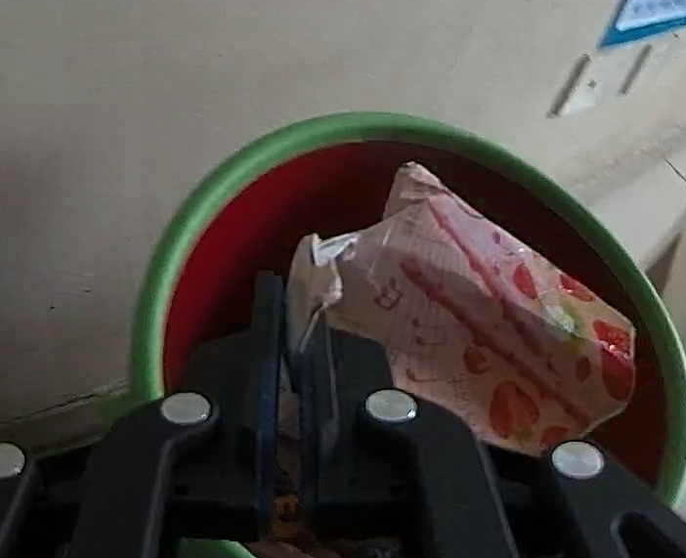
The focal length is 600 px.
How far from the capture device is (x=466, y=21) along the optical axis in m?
0.408

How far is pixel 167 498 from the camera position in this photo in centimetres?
6.9

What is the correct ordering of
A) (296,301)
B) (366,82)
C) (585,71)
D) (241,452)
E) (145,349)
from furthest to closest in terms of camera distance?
(585,71), (366,82), (145,349), (296,301), (241,452)

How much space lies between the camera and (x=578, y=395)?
0.446 feet

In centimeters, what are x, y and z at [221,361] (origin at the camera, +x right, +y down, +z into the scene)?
(-1.9, 1.4, 9.7)

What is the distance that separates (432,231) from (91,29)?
8.25 inches

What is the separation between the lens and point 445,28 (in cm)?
39.9

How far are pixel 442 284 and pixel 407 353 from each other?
0.056 ft

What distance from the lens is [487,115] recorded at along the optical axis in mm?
544

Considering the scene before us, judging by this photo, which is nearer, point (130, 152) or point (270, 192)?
point (270, 192)

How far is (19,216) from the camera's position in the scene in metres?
0.320

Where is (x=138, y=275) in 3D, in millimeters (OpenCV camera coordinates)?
(-153, 1, 436)

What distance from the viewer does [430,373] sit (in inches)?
5.27

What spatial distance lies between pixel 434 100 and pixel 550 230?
0.205 meters

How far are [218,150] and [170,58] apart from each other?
0.089m

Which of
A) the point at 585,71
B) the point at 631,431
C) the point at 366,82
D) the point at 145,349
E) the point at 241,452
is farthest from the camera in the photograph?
the point at 585,71

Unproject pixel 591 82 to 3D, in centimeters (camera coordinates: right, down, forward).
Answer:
(29.4, -21.4, 63.1)

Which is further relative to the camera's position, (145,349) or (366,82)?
(366,82)

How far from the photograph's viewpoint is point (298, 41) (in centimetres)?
33.3

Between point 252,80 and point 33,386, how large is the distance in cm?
34.6

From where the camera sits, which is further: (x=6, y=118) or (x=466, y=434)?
(x=6, y=118)

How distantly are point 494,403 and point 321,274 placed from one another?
5.2 cm

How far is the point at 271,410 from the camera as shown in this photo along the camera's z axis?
0.288ft
